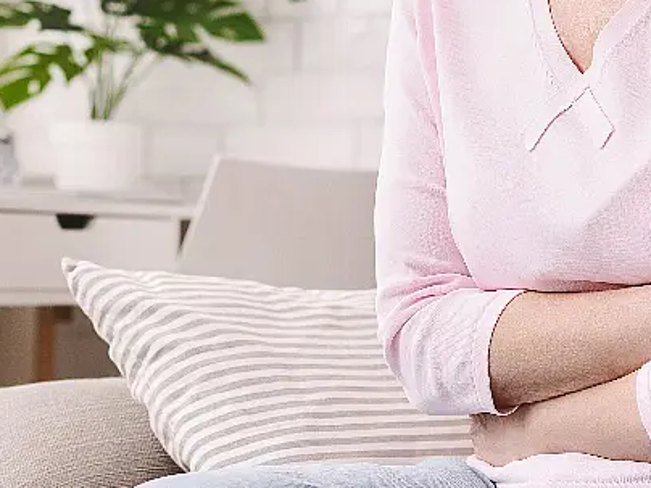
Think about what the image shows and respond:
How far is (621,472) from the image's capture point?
117 cm

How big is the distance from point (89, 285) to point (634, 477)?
76 cm

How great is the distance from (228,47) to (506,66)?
6.23ft

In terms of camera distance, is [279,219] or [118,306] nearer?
[118,306]

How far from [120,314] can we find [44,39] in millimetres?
1695

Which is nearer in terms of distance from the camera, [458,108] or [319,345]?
[458,108]

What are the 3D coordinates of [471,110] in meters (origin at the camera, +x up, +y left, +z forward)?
(0.10, -0.11, 1.31)

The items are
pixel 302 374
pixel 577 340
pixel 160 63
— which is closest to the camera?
pixel 577 340

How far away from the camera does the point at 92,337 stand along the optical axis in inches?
125

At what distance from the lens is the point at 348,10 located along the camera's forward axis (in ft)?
9.99

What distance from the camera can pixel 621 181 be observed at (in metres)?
1.17

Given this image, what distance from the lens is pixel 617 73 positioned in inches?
47.1

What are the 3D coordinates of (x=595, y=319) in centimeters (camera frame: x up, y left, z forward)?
(-5, -19, 120)

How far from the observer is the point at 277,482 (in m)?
1.18

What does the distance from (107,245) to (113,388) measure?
2.48ft

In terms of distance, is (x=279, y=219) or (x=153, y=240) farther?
(x=153, y=240)

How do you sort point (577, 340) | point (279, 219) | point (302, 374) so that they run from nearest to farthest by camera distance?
point (577, 340) < point (302, 374) < point (279, 219)

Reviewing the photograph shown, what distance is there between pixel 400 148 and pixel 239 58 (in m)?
1.80

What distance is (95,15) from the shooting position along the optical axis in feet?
10.7

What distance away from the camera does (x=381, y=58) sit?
119 inches

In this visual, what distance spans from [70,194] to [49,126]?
60 centimetres

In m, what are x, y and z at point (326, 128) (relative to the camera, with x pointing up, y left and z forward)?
(0.20, 0.00, 3.07)

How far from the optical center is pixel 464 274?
4.46 ft
